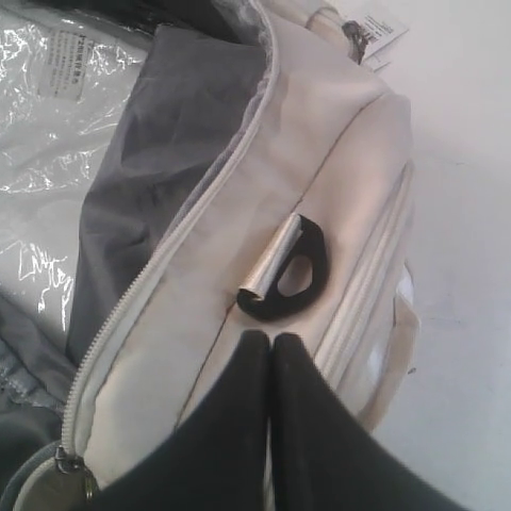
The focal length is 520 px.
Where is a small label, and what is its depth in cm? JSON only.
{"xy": [70, 48], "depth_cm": 37.9}
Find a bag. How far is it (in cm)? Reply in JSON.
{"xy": [245, 202], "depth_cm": 23.4}
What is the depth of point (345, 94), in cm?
24.0
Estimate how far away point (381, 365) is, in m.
0.362
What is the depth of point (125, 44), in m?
0.380
